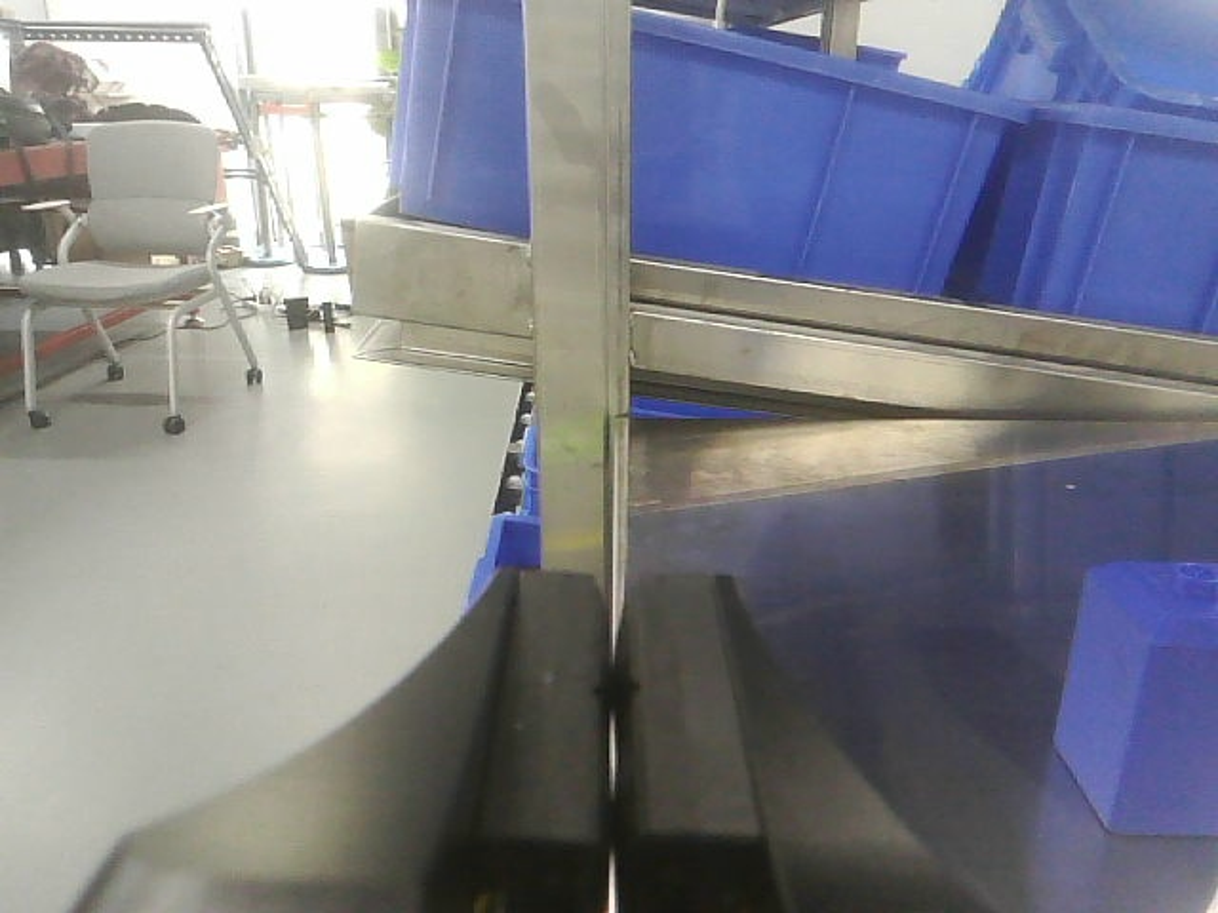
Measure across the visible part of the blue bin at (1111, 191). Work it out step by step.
Actual size ≈ 14.2 cm
Edges: (1093, 316), (1123, 110)
Size in pixels = sqrt((1123 - 1093)^2 + (316 - 110)^2) = 208 px
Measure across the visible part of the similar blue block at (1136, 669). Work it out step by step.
Actual size ≈ 8.0 cm
Edges: (1136, 563), (1136, 834)
Size in pixels = 834 - 563 = 271 px
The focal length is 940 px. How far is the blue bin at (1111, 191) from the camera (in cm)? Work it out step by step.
Depth = focal length * actual size / size in pixels = 940 * 14.2 / 208 = 64.2 cm
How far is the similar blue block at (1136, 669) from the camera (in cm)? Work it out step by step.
Depth = focal length * actual size / size in pixels = 940 * 8.0 / 271 = 27.7 cm
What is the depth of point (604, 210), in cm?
57.7
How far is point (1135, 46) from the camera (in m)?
0.90
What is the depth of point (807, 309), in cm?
65.5
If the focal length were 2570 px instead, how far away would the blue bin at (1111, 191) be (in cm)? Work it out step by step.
Depth = focal length * actual size / size in pixels = 2570 * 14.2 / 208 = 175.5 cm
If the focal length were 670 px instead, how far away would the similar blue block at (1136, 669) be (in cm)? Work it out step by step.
Depth = focal length * actual size / size in pixels = 670 * 8.0 / 271 = 19.8 cm
